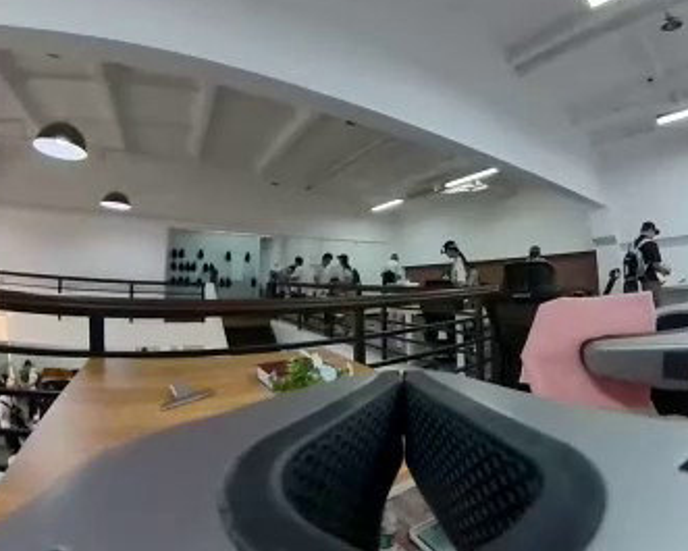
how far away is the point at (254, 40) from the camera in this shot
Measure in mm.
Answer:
Roughly 1351 millimetres.
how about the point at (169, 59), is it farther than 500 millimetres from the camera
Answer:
yep
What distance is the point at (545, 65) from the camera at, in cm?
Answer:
Roughly 248.8 centimetres from the viewpoint.
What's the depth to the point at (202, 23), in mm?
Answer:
Depth: 1216 millimetres.
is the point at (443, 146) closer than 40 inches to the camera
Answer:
nope
